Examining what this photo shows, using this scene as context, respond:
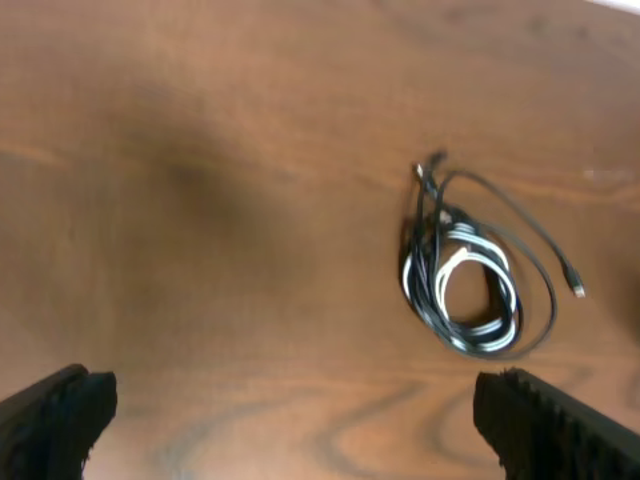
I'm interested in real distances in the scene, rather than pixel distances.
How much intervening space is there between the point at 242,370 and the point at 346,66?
0.327 meters

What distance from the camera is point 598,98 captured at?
595mm

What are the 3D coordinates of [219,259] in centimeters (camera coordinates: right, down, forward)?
(-8.2, 1.6, 34.7)

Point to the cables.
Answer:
(468, 272)

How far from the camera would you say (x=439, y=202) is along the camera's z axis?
0.438 meters

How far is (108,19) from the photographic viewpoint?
386 mm

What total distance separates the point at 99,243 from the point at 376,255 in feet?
0.763

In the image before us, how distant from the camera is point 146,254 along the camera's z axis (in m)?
0.329

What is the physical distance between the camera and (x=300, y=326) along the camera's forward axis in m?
0.352

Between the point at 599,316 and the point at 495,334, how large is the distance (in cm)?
14.9

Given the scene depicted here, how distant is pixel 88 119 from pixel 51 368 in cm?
19.9

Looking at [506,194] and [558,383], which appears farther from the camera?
[506,194]

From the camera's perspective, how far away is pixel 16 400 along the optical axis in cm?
7.0

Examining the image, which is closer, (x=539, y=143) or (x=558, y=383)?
(x=558, y=383)

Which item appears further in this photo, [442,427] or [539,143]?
[539,143]

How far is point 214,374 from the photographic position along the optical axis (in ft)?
1.041

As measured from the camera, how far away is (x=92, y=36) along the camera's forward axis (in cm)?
37.5

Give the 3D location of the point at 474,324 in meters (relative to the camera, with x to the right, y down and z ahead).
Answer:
(0.142, 0.079, 0.408)
